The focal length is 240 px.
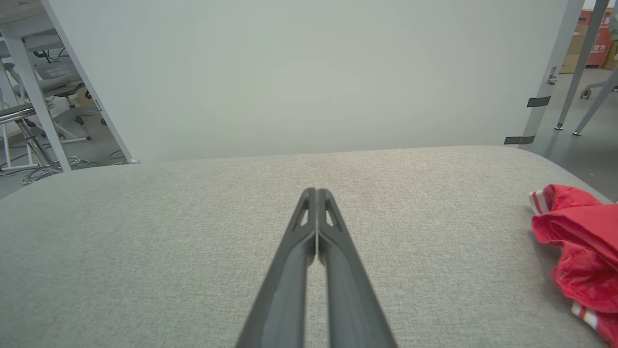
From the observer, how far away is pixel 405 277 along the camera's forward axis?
0.21 meters

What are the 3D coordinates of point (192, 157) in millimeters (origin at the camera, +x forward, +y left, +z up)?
(776, 376, 50)

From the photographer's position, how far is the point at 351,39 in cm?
51.4

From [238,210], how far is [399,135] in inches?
18.49

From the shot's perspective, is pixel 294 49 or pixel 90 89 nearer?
pixel 294 49

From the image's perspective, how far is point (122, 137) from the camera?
2.583ft

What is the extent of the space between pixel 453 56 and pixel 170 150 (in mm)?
833

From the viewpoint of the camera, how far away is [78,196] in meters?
0.40

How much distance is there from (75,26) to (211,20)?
0.41 meters

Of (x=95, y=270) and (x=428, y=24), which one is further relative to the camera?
(x=428, y=24)

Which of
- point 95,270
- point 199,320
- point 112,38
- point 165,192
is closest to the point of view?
point 199,320

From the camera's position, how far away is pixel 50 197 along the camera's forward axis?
411 mm

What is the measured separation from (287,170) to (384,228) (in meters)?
0.19

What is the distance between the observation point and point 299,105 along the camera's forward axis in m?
0.62

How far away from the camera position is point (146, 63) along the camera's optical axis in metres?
0.63

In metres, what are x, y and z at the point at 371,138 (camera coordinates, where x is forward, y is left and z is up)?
(0.631, -0.170, 0.090)

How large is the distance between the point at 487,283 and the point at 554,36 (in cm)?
55.9

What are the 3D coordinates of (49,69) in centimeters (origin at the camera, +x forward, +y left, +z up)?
(189.5, 220.7, 87.9)

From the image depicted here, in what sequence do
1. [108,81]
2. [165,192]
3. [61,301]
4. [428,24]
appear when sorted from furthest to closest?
[108,81] > [428,24] > [165,192] > [61,301]

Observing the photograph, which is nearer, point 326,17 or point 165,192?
point 165,192

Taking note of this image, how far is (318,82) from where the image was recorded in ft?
1.89

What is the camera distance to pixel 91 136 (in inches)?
79.95

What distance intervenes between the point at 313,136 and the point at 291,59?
0.20 metres
